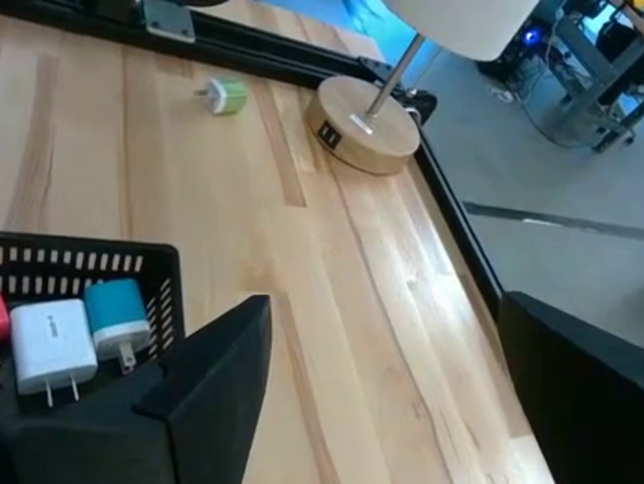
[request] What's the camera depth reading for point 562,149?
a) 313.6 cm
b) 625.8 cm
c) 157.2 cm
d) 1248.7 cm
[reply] a)
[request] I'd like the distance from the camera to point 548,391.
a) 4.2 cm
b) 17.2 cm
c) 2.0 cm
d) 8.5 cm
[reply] d)
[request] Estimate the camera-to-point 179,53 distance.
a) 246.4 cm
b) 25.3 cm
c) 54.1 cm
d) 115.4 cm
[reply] c)
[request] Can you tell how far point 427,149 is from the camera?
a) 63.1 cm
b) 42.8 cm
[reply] a)
